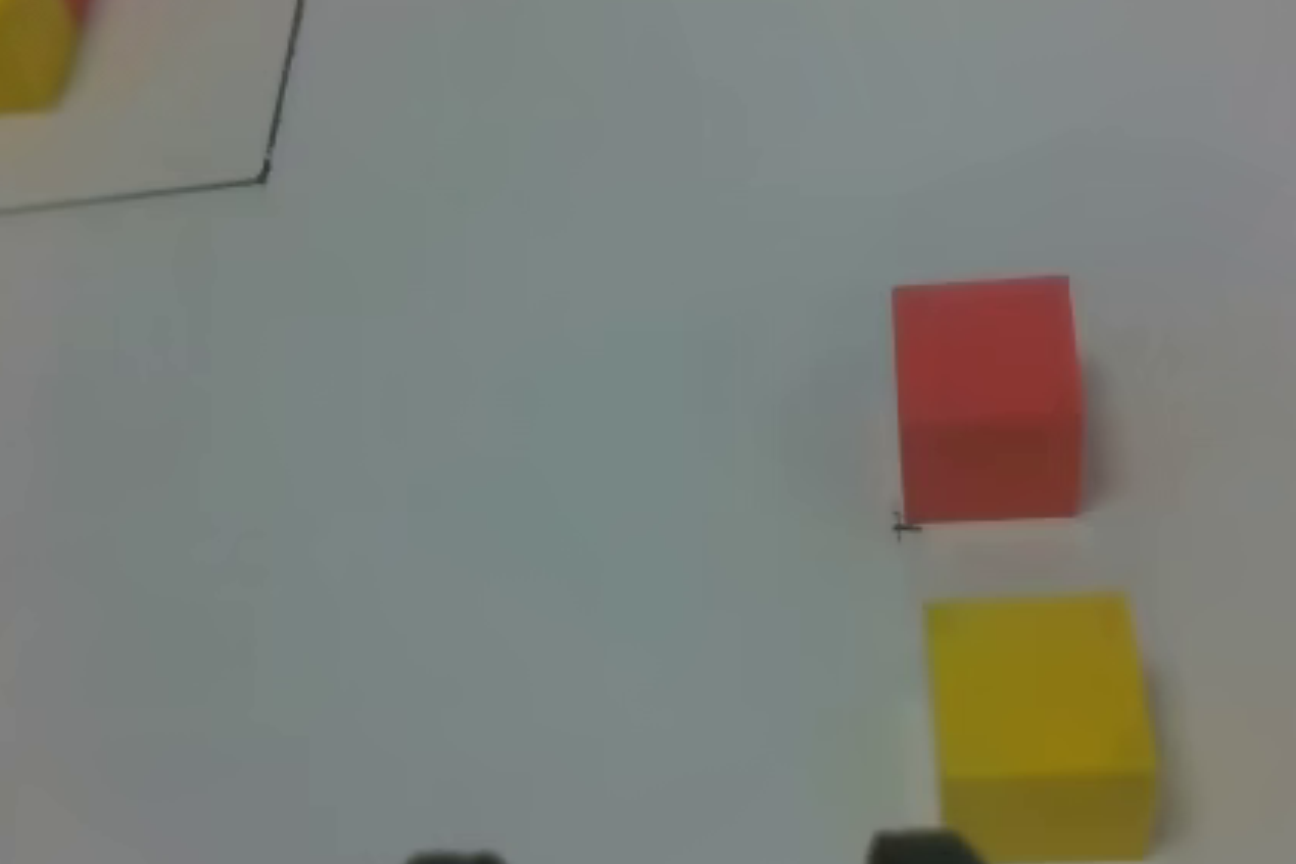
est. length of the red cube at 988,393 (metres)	0.06
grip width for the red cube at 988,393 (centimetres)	4
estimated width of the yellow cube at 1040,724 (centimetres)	4
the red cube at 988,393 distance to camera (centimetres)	41
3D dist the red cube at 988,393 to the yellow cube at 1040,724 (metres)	0.08
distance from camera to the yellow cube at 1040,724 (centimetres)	36
